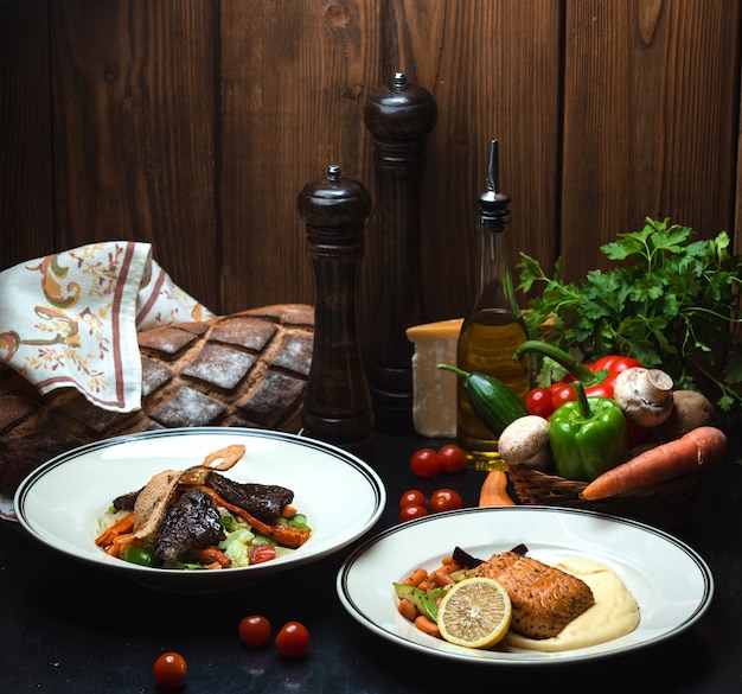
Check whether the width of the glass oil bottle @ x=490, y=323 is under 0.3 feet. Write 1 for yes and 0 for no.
1
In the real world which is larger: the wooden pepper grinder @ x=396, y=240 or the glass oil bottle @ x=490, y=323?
the wooden pepper grinder
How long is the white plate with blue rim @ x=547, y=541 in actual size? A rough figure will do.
1 foot
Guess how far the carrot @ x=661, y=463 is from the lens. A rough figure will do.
5 feet
